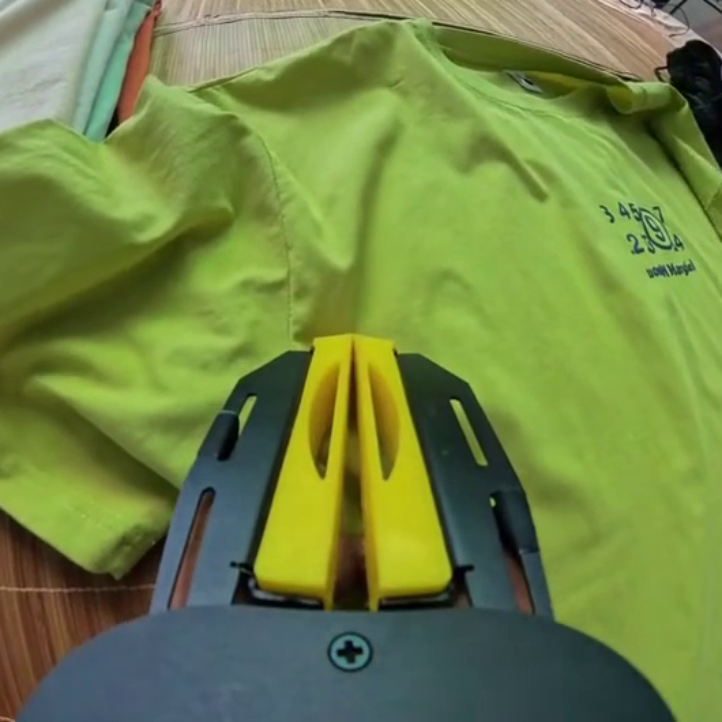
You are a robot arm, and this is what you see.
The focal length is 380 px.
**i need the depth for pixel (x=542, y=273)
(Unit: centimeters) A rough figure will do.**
Maybe 19 cm.

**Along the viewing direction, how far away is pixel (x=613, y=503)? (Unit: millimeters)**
I'd say 152 mm.

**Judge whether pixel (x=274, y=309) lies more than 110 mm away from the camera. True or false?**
true

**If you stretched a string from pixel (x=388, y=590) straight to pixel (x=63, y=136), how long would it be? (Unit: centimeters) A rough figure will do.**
Somewhere around 20 cm.

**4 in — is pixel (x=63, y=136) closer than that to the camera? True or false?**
false

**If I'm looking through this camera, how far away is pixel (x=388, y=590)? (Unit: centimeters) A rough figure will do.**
The depth is 6 cm.

